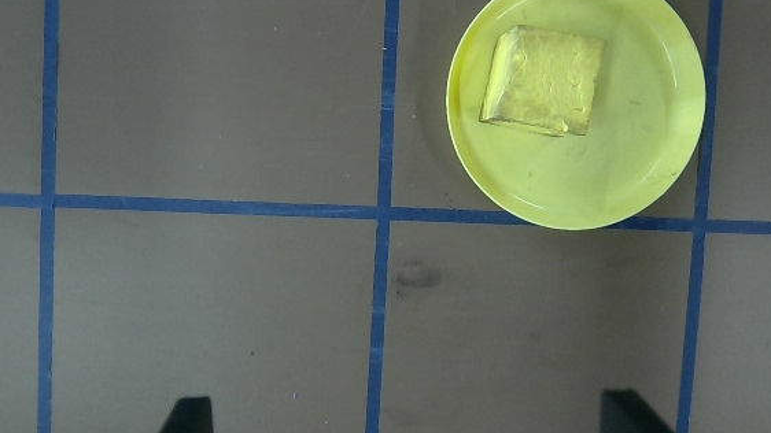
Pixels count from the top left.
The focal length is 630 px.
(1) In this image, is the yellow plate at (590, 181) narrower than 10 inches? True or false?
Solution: true
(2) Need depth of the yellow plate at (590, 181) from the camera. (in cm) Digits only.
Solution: 46.6
